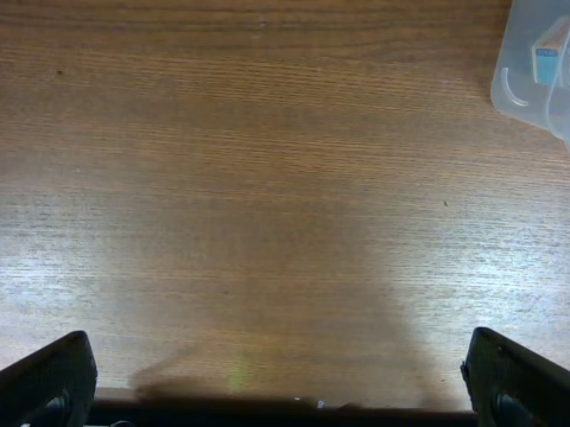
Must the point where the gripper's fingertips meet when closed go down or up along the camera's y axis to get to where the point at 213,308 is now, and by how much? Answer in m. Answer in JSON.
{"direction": "down", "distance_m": 0.045}

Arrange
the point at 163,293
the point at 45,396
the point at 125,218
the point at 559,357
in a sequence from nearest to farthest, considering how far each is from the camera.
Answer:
the point at 45,396
the point at 125,218
the point at 163,293
the point at 559,357

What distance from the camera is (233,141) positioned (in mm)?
266

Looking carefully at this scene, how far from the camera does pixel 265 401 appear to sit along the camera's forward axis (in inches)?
14.13

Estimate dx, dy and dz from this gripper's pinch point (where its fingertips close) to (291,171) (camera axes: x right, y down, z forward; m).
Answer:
(0.006, -0.064, 0.180)

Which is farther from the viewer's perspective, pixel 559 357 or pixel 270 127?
pixel 559 357

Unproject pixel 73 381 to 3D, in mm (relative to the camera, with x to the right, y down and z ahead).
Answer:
(-48, 38, 85)

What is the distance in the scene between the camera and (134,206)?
0.28m

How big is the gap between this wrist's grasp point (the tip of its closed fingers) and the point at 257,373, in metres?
0.27

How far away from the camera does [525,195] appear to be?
28.2cm

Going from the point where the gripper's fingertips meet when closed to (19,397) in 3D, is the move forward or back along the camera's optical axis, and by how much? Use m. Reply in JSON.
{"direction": "back", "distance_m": 0.027}

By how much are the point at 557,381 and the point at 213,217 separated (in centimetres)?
24.5

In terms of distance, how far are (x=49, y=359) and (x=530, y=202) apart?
0.31 meters

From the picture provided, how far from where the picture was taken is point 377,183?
0.28 m

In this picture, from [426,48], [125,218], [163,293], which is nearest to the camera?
[426,48]

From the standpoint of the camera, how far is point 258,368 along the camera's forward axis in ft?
1.13

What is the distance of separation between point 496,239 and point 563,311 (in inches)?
3.90

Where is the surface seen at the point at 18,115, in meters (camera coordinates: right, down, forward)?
(-0.181, -0.067, 0.259)

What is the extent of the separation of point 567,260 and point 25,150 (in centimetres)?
41.6

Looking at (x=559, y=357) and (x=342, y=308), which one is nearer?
(x=342, y=308)

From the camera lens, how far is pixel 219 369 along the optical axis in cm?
34.4

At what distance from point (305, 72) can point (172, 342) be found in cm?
24.5

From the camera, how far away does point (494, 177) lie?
0.28m

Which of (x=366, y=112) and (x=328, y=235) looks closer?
(x=366, y=112)

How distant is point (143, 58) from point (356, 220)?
183mm

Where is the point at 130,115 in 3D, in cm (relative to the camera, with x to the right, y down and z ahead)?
(-10.5, -6.6, 26.0)

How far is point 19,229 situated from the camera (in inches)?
11.46
